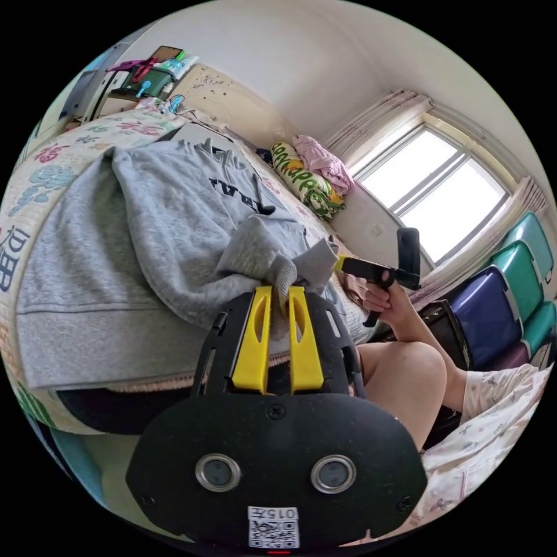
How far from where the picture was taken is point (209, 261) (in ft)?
0.801

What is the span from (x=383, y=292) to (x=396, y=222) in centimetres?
180.8

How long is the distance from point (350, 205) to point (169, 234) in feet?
7.261

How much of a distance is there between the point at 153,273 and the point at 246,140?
9.169ft

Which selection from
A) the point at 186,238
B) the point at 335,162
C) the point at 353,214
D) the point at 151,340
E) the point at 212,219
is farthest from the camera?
the point at 353,214

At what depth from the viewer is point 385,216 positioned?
62.36 inches

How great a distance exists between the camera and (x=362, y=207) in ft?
5.824

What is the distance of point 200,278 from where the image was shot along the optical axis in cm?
21.7

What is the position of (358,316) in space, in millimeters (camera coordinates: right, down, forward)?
(361, 147, 716)

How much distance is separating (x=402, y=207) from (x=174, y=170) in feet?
8.035

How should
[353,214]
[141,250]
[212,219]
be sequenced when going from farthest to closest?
[353,214]
[212,219]
[141,250]

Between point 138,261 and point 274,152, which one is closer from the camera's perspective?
point 138,261

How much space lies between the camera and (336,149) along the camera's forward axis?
195.8cm

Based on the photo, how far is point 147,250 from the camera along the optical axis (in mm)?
173

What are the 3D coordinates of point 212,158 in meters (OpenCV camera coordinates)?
(-0.291, -0.526, 0.520)

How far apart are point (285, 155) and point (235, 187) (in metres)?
1.853

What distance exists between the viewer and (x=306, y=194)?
1.586m

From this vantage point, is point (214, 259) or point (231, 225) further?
point (231, 225)

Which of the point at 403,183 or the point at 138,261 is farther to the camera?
the point at 403,183

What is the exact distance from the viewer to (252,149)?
1914mm

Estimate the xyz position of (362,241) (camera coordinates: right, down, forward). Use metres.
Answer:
(0.969, -0.527, 1.792)

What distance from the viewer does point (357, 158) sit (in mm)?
1790

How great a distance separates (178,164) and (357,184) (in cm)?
219.4
